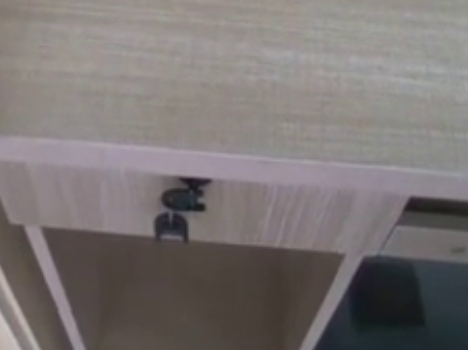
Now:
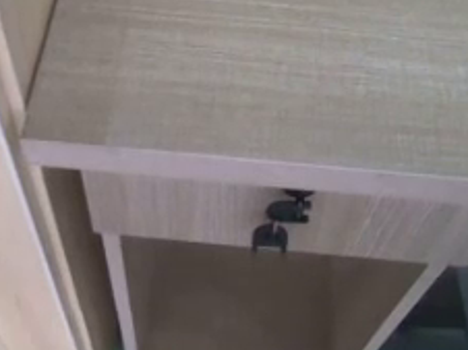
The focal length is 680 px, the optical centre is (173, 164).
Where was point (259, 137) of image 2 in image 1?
[147, 125]
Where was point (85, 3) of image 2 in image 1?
out of view
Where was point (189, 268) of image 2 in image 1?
[143, 265]
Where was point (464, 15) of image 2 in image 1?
[363, 7]
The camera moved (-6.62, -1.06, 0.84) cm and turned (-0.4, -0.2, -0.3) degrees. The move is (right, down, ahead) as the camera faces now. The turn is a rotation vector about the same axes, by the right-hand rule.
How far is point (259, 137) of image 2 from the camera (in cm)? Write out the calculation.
Match in image 1: (147, 125)
Lens distortion: small
Corrected for the turn = (147, 125) rotated by (0.4, 0.2, 0.3) degrees = (150, 120)
Disparity in x = 150 - 259 = -109 px
Pixels from centre = 150 - 173 = -23 px
Depth = (focal length * move right - pixels from centre * move ahead) / disparity = (680 * (-6.62) - (-23) * 0.84) / (-109) = (-4501.6 - (-19.32)) / (-109) = -4482.28 / (-109) = 41.1 cm
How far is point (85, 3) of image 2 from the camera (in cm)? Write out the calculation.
Match in image 1: out of view, so can't triangulate
Estimated depth ~ 46.5 cm
